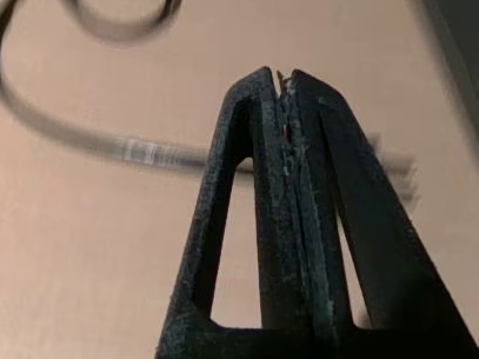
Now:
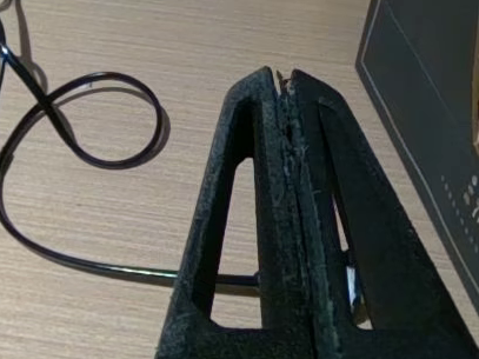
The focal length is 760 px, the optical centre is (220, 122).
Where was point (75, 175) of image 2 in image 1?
[80, 43]
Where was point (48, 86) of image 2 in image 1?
out of view
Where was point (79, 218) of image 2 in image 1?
[82, 87]
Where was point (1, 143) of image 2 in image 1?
out of view
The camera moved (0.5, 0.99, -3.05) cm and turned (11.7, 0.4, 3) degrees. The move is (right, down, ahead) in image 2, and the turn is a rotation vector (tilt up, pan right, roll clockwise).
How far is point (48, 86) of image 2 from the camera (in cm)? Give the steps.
Match in image 1: out of view, so can't triangulate
Estimated depth ≈ 41.8 cm
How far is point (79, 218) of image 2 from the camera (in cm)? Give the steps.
Match in image 1: (82, 87)
Lens distortion: small
With the camera's turn undone = (82, 87) rotated by (-11.7, -0.4, -3) degrees = (77, 251)
Parallax in y = 251 - 218 = 33 px
Pixels from centre = 251 - 122 = 129 px
Depth = (focal length × move down - pixels from centre × move ahead) / parallax = (760 × 0.99 - 129 × (-3.05)) / 33 = (752.4 - (-393.45)) / 33 = 1145.85 / 33 = 34.7 cm
